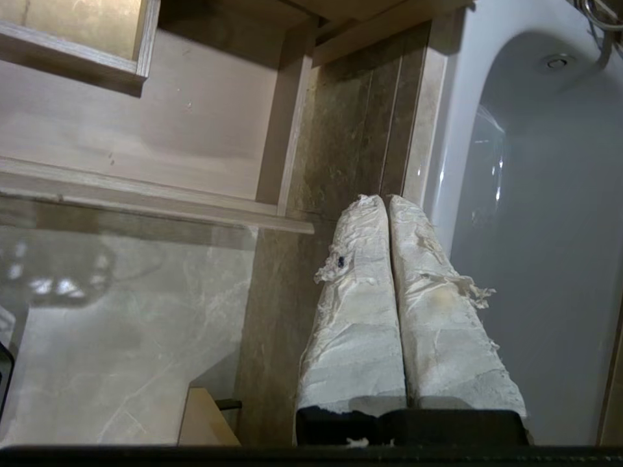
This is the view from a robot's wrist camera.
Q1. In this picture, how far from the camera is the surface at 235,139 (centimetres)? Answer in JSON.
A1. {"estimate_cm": 85.1}

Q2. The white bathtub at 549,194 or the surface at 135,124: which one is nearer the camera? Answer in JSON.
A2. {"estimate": "surface at 135,124"}

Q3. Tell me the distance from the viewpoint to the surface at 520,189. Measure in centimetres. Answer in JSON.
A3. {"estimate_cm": 118.3}

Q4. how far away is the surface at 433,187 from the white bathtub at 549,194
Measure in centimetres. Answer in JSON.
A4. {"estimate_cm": 63.7}

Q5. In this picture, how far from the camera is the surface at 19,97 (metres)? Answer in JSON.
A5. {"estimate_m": 0.685}

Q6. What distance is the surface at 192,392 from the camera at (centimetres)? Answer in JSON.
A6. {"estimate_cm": 112.7}

